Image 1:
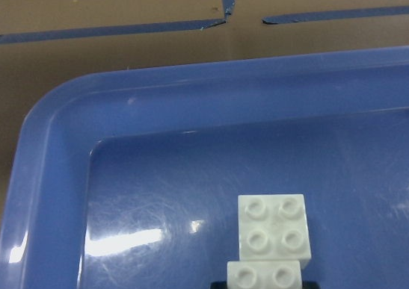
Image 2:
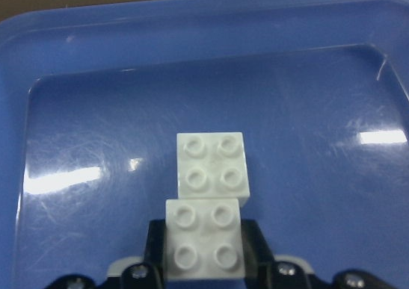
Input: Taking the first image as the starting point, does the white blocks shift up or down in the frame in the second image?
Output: Up.
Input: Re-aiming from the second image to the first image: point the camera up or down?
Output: Up.
